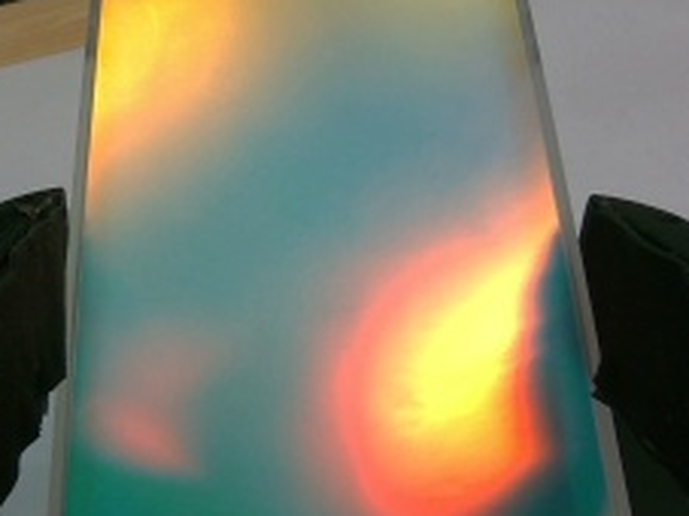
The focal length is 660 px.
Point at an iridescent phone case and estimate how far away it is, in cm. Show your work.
Pixel: (335, 414)
Edge pixels: (83, 209), (566, 209)
Apparent size = 566 − 83 = 483 px
Actual size ≈ 6.4 cm
Depth = focal length × actual size ÷ apparent size = 660 × 6.4 ÷ 483 = 8.7 cm
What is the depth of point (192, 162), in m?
0.088
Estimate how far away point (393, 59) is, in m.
0.093
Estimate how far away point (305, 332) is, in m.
0.084
